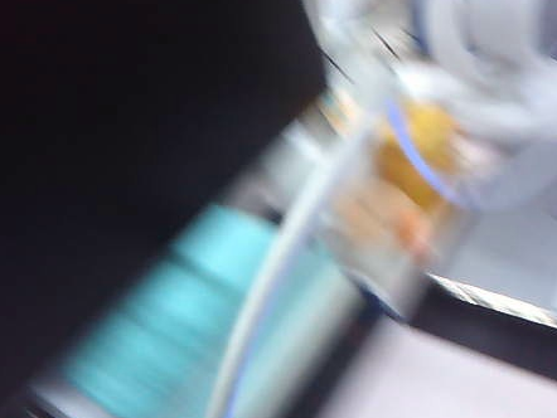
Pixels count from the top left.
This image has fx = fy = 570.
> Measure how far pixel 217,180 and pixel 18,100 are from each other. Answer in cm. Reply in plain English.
The straight-line distance between pixel 217,180 and pixel 18,100 is 20.4 centimeters.
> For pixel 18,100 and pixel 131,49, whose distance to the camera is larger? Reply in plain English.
Depth comparison of pixel 18,100 and pixel 131,49: the farther is pixel 131,49.
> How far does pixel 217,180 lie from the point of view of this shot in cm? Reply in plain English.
The camera's distance to pixel 217,180 comes out to 50.0 centimeters.
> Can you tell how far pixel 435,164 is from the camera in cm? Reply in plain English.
In this image, the depth of pixel 435,164 is roughly 69.9 centimeters.
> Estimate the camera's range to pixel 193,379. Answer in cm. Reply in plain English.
Pixel 193,379 has a depth from the camera of 45.0 centimeters.
